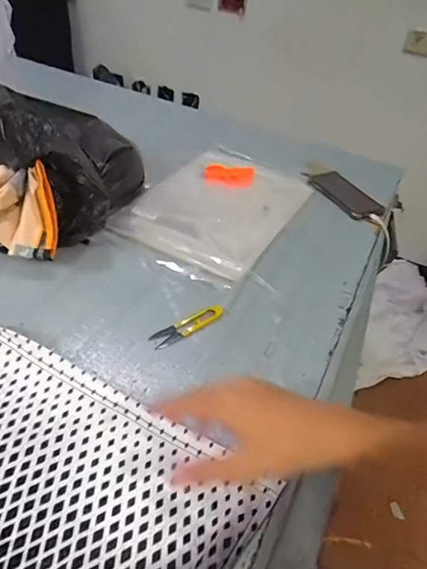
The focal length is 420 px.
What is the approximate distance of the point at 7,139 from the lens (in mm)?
667

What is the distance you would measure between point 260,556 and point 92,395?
0.765 ft

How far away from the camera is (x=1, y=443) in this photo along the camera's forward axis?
419mm

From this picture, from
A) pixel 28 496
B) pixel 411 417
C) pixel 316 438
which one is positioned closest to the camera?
pixel 316 438

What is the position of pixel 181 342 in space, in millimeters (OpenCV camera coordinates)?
(-41, 75, 547)

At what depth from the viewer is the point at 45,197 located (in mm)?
621

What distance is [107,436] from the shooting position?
0.437m

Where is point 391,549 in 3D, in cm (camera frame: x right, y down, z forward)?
(44.3, 65.8, 104.7)

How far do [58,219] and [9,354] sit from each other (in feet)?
0.740

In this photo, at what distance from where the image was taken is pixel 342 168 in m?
1.137

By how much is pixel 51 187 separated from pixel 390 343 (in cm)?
129.6

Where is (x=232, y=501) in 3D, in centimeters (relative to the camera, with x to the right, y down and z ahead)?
(1.8, 20.2, 39.2)

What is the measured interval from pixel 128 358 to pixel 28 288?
189mm

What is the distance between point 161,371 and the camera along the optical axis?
509 mm

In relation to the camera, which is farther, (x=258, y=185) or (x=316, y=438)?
(x=258, y=185)

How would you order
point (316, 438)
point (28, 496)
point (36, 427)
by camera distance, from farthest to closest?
point (36, 427), point (28, 496), point (316, 438)

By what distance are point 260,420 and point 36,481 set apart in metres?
0.230

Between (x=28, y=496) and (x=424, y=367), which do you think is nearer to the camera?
(x=28, y=496)

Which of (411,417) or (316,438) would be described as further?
(411,417)

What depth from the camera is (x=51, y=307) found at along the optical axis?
1.837ft

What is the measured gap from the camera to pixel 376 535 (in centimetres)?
105.2

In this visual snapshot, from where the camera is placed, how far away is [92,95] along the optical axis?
1551 millimetres

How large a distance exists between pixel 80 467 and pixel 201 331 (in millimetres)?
223
